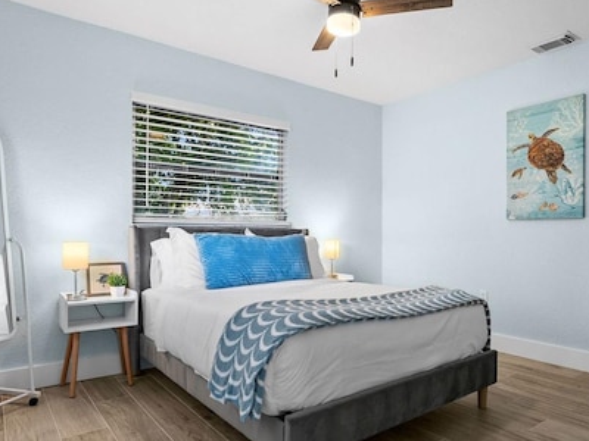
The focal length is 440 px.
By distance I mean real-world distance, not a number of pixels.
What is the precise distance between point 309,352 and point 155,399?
164cm

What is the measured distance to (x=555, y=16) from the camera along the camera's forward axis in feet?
9.77

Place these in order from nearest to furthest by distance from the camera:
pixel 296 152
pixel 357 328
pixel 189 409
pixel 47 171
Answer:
1. pixel 357 328
2. pixel 189 409
3. pixel 47 171
4. pixel 296 152

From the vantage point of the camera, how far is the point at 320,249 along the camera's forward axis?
4666mm

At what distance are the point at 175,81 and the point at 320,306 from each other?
2.60 meters

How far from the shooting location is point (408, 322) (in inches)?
87.3

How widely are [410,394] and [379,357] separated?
28 centimetres

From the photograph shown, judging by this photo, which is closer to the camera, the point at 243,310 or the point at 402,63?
the point at 243,310

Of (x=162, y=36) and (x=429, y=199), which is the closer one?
(x=162, y=36)

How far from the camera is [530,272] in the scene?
3.68m

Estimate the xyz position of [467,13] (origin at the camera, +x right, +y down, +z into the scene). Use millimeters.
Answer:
(1221, -1448, 3024)

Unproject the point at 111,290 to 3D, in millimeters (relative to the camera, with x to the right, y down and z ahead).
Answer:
(-1294, 511, 3376)

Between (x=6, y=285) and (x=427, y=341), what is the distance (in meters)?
2.66

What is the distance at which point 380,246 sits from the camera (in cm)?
528

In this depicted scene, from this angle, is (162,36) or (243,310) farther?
(162,36)

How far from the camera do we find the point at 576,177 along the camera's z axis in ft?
11.0

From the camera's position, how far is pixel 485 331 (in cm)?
264

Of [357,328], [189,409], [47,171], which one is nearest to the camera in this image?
[357,328]

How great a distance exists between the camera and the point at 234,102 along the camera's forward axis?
166 inches

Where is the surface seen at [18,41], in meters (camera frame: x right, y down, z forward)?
(-1.84, -1.21, 3.33)

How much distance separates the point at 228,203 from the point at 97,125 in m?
1.21

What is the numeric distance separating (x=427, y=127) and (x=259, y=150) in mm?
1854

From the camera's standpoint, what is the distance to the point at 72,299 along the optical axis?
10.4ft
